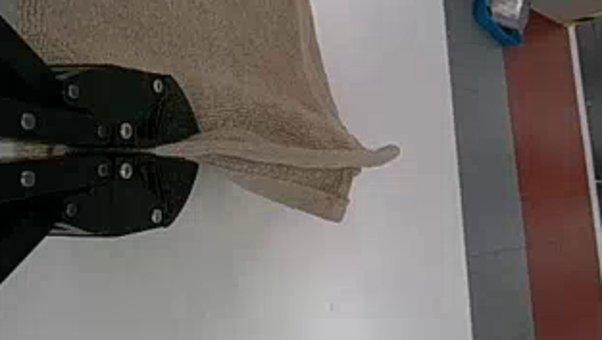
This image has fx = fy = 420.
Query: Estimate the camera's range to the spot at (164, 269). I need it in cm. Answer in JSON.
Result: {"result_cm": 25.6}
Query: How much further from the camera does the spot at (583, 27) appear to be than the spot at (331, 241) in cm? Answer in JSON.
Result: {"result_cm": 242.5}
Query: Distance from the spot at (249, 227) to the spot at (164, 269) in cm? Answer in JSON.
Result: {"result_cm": 5.8}
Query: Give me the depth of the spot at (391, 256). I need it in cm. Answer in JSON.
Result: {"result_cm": 34.9}
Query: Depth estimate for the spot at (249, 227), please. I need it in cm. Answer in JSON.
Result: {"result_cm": 28.7}
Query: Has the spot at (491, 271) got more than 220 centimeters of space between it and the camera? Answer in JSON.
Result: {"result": false}
